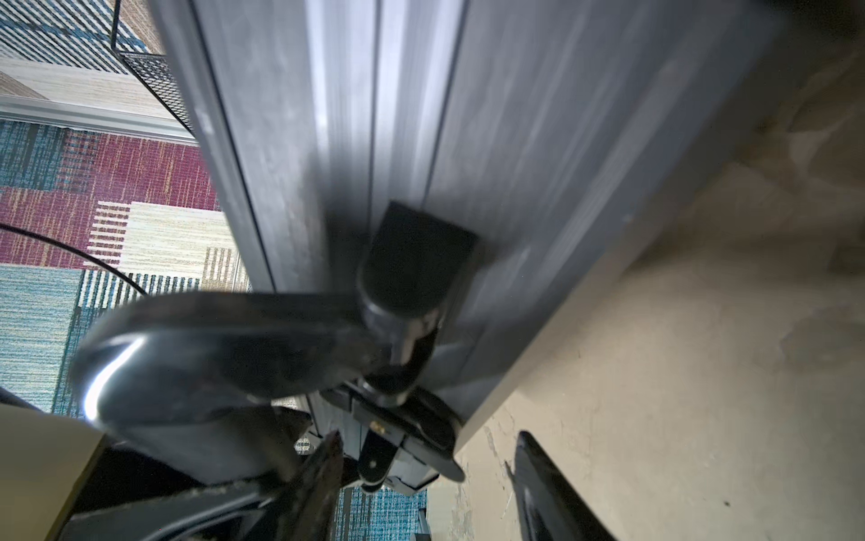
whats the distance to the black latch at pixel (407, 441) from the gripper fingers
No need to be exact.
It's 1 cm.
